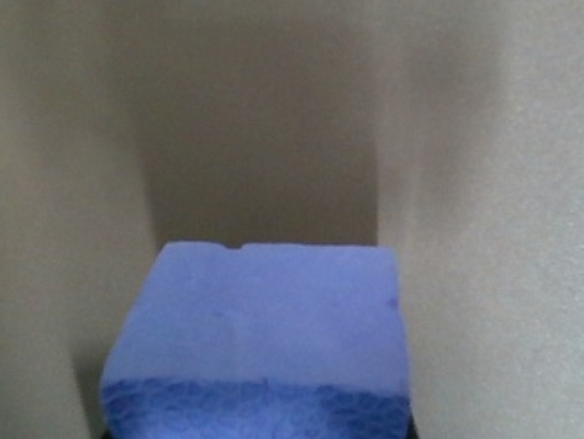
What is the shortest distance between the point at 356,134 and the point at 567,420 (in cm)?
10.5

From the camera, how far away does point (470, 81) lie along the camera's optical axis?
0.578 ft

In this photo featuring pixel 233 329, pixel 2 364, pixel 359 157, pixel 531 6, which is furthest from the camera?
pixel 2 364

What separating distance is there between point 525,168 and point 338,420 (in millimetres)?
93

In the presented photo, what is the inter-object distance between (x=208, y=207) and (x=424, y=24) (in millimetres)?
81

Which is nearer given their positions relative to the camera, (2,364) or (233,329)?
(233,329)

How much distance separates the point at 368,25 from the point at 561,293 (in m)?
0.090

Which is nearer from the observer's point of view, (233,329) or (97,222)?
(233,329)

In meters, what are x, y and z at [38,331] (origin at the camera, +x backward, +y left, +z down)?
(-0.238, 0.086, 0.038)

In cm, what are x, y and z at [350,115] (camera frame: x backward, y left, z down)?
(-18.6, -1.6, -2.8)

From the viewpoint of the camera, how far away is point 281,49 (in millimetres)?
184

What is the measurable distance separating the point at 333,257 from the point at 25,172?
0.352ft

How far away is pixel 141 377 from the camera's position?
0.123 metres

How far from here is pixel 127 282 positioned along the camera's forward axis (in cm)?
22.3

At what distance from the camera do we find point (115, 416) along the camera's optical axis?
0.126 metres

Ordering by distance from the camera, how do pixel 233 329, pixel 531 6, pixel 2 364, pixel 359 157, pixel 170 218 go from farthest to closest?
pixel 2 364 > pixel 170 218 > pixel 359 157 > pixel 531 6 > pixel 233 329

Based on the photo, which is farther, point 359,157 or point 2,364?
point 2,364

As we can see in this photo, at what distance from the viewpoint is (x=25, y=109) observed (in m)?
0.209

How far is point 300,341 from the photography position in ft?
0.437

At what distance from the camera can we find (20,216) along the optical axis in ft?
0.733

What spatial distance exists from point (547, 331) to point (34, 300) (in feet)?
0.534

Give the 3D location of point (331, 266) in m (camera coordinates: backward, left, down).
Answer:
(-0.163, -0.009, 0.011)

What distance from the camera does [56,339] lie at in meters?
0.237
